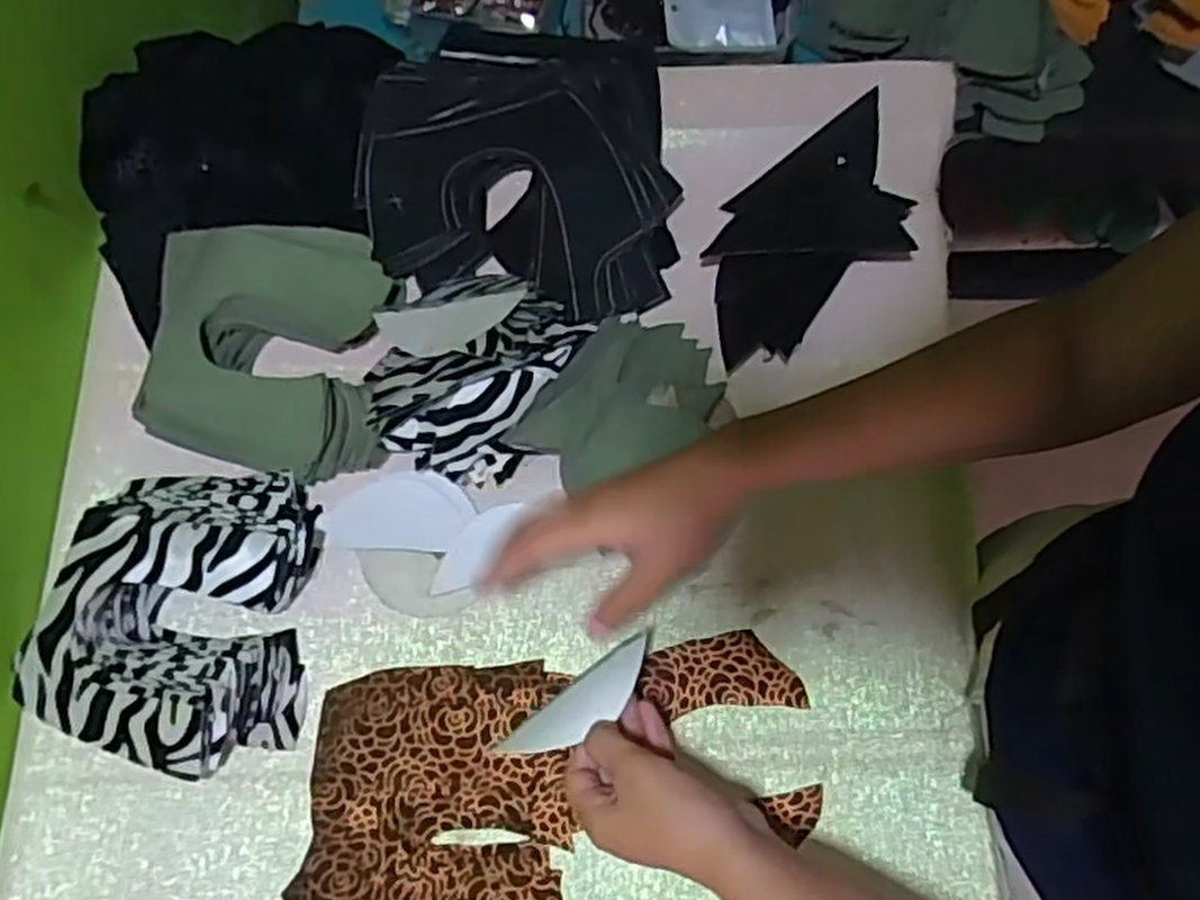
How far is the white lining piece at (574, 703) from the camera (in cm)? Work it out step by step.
Endpoints: (501, 754), (648, 631)
Physical size ≈ 10.6 cm
Apparent size = √((648 − 501)² + (754 − 631)²) = 192 px
Focal length ≈ 880 px
Depth = focal length × physical size ÷ apparent size = 880 × 10.6 ÷ 192 = 48.6 cm
